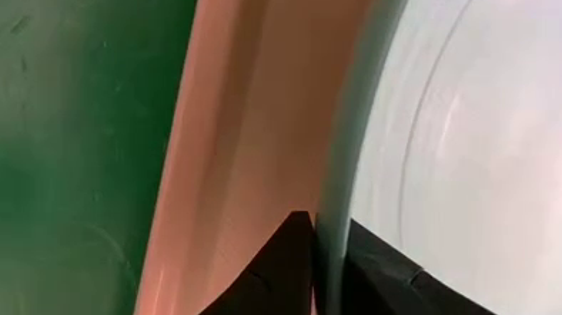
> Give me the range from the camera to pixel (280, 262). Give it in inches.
~3.1 inches
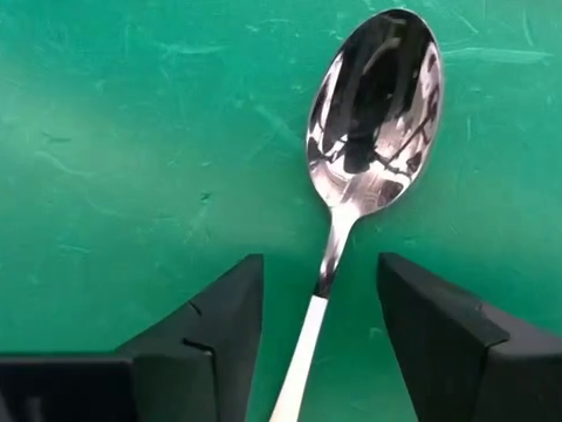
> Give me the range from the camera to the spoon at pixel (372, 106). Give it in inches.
~4.2 inches
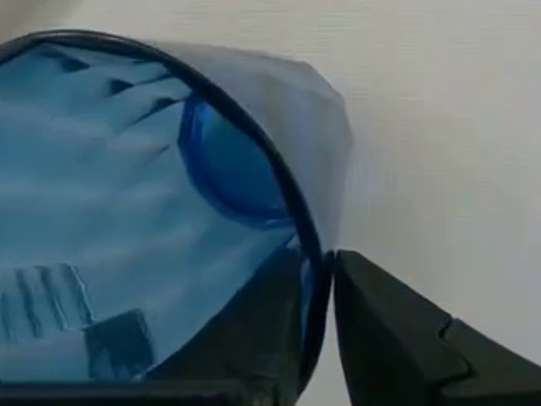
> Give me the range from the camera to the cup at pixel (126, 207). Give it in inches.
~5.3 inches
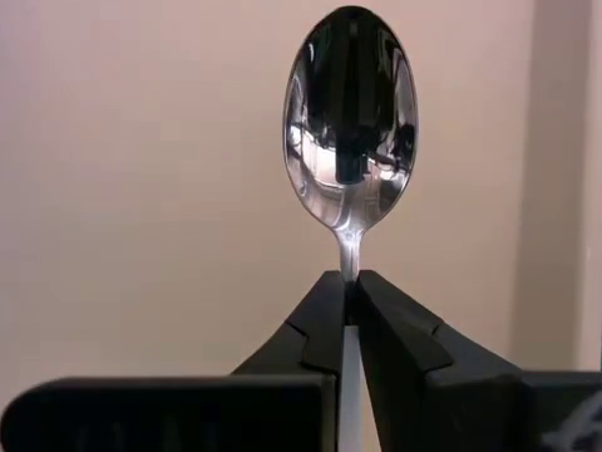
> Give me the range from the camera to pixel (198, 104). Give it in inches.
~8.5 inches
